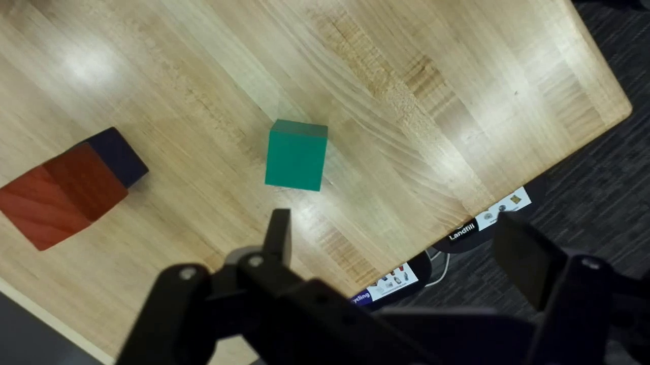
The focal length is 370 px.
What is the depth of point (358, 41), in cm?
29.2
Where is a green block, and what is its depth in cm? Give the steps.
Pixel: (296, 157)
Edges: (268, 151), (324, 159)
Size in the image = √((324 − 268)² + (159 − 151)²) = 57 px
Real size ≈ 4.3 cm
Depth = focal length × real size / size in the image = 370 × 4.3 / 57 = 27.9 cm
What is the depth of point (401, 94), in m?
0.306
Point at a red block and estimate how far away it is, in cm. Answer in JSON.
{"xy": [56, 198], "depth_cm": 24.3}
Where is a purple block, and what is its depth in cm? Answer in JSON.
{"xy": [119, 155], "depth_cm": 31.5}
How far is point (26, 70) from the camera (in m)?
0.312
